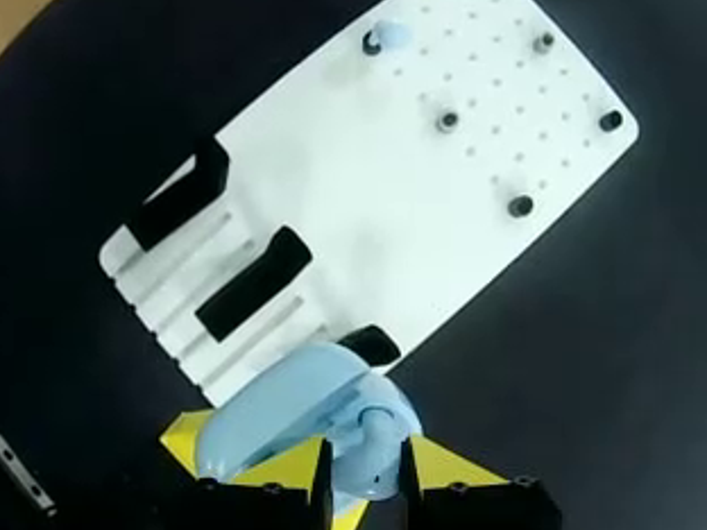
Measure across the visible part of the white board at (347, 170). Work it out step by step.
Physical span ~ 15.8 cm
Endpoints: (274, 86), (462, 304)
Span in the image = sqrt((462 - 274)**2 + (304 - 86)**2) = 288 px
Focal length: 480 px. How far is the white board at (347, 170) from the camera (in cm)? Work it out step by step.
Depth = focal length * physical span / span in the image = 480 * 15.8 / 288 = 26.3 cm
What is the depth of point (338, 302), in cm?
25.2
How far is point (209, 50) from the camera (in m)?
0.250
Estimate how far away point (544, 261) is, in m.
0.262
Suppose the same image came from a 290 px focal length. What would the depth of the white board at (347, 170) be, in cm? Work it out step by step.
Depth = focal length * physical span / span in the image = 290 * 15.8 / 288 = 15.9 cm
